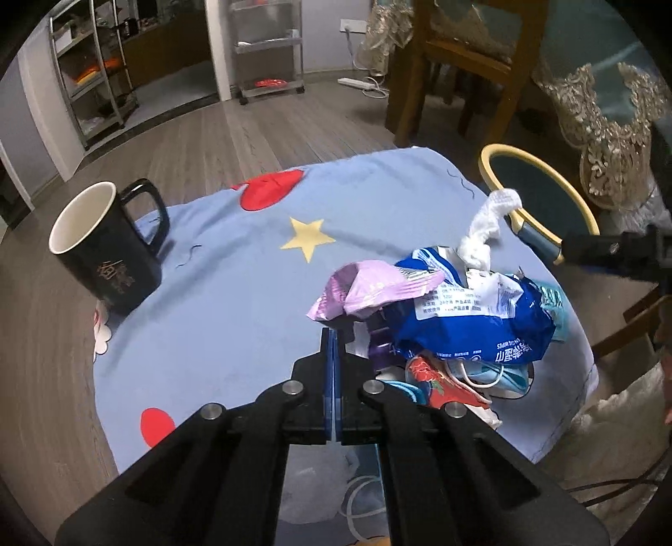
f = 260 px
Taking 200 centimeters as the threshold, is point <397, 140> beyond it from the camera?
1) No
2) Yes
1
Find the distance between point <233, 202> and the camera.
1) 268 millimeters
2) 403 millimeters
1
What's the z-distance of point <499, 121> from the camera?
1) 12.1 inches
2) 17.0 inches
2
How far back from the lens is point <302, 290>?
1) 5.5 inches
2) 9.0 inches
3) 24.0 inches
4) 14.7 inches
2
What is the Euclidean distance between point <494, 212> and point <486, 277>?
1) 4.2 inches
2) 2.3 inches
1
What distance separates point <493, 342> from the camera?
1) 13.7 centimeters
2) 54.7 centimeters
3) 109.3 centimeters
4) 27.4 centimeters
1
